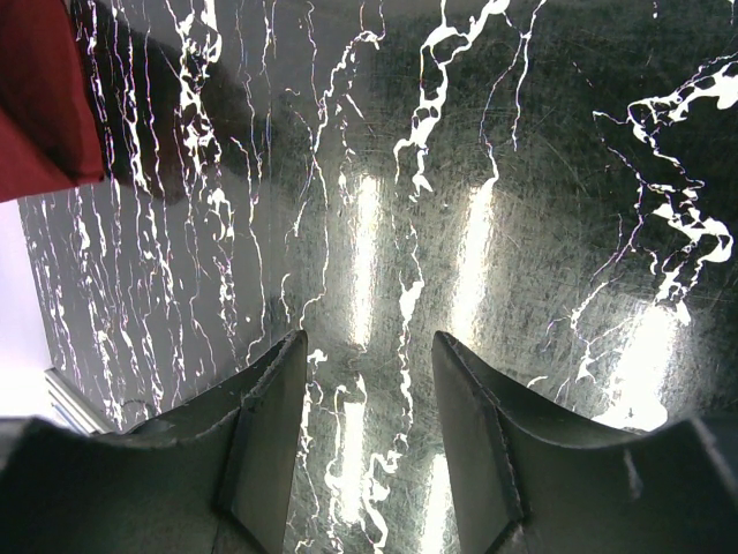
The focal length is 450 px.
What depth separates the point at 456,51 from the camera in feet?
0.71

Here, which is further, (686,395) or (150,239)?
(150,239)

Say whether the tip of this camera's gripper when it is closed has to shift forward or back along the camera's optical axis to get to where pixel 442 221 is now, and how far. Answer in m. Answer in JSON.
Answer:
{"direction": "forward", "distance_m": 0.096}

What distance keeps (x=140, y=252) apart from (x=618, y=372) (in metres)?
0.46

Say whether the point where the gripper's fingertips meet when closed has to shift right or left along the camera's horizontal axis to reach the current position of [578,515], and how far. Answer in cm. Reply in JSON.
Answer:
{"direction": "right", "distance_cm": 2.6}

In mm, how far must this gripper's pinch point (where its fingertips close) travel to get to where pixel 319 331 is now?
184

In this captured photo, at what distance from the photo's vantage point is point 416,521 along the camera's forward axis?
0.32m

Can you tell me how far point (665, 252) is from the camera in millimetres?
185

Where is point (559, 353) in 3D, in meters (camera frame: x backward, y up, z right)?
(-0.223, -0.036, 0.092)

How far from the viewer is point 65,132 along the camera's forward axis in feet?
1.48

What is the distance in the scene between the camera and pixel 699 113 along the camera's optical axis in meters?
0.17

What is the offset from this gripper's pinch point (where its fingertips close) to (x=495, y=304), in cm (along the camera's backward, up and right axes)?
(-8.8, 0.8, 6.6)

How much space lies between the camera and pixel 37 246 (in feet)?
2.25

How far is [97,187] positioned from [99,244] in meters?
0.07

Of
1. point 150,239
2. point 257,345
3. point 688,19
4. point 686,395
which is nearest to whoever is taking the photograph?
point 688,19

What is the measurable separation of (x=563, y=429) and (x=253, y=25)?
0.32 m

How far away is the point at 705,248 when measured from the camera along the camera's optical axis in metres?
0.18

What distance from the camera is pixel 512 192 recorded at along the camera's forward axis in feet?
0.71

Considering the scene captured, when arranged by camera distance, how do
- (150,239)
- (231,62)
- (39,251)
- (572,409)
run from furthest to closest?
(39,251) > (150,239) > (231,62) > (572,409)

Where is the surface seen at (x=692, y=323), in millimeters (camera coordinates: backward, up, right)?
(-185, -17, 132)

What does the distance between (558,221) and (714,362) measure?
0.09 m

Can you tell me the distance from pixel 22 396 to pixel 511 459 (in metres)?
1.01

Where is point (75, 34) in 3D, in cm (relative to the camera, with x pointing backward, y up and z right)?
(-44.6, 24.8, -29.8)

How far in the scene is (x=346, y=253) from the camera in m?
0.29

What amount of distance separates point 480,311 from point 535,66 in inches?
4.77

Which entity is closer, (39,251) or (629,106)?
(629,106)

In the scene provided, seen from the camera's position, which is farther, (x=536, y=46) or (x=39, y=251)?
(x=39, y=251)
